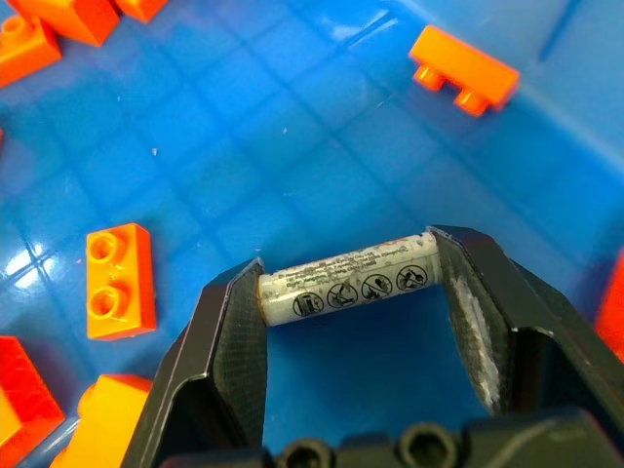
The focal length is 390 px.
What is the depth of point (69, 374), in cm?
11.1
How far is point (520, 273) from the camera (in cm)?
7.1
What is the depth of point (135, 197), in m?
0.129
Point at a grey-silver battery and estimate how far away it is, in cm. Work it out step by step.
Pixel: (397, 267)
Edges: (260, 303), (438, 256)
Apparent size = sqrt((438 - 260)^2 + (303 - 256)^2) = 184 px
Actual size: about 4.6 cm
Distance from the camera = focal length * actual size / apparent size = 390 * 4.6 / 184 = 9.7 cm
